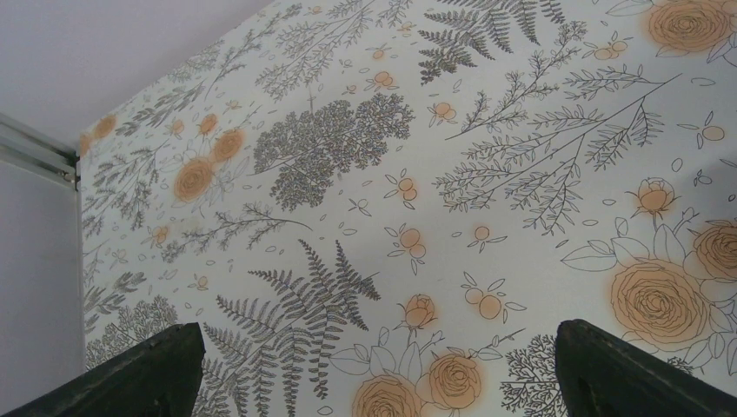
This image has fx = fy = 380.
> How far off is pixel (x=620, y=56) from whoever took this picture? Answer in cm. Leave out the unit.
23.2
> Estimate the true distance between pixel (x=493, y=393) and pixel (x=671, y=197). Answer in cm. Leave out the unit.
13.7
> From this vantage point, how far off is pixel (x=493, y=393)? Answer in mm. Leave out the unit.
187
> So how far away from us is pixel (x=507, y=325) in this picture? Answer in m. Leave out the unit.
0.197
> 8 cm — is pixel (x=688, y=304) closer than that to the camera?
No
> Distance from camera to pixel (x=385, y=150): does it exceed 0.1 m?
Yes
